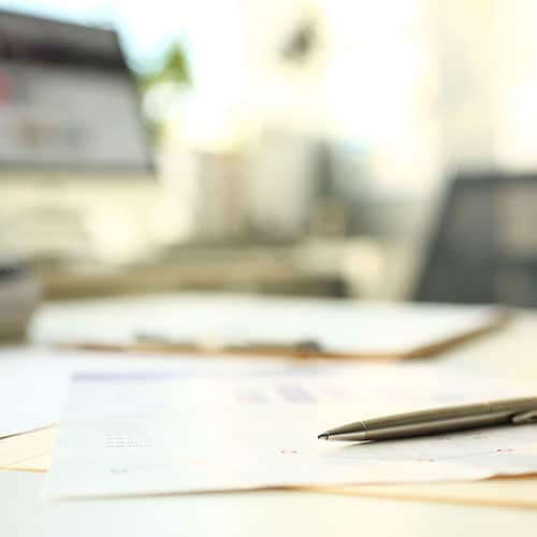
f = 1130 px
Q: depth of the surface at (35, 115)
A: Close to 81.2cm.
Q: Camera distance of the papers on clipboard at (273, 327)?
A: It's 67.0cm away.
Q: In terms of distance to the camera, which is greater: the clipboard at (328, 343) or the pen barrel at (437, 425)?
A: Looks like the clipboard.
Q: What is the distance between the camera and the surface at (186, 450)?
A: 41.3cm from the camera.
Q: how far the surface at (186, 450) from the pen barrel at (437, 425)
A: roughly 9.5cm
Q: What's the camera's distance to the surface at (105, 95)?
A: Maybe 86.4cm.
